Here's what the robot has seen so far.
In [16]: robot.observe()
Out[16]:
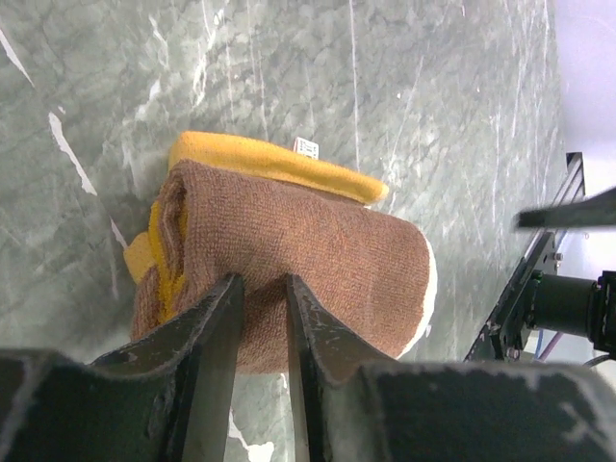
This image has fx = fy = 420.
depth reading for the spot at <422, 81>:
0.309 m
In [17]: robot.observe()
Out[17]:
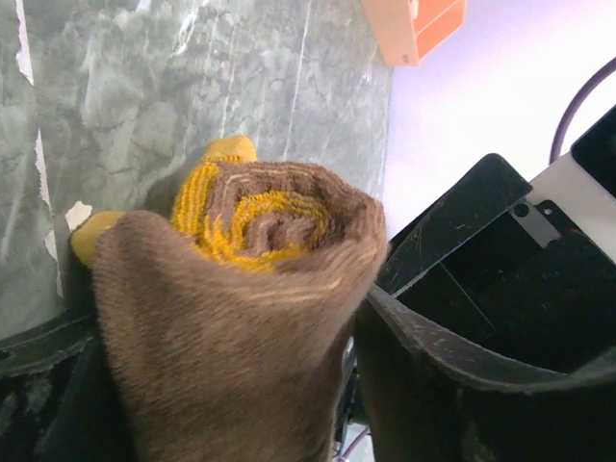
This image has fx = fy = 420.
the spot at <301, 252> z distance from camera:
0.110 m
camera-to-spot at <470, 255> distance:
0.184 m
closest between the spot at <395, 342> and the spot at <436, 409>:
The spot at <436, 409>
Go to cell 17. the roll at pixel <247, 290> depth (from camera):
0.083 m
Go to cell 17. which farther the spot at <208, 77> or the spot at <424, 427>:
The spot at <208, 77>
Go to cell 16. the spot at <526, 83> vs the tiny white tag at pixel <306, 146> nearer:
The tiny white tag at pixel <306, 146>
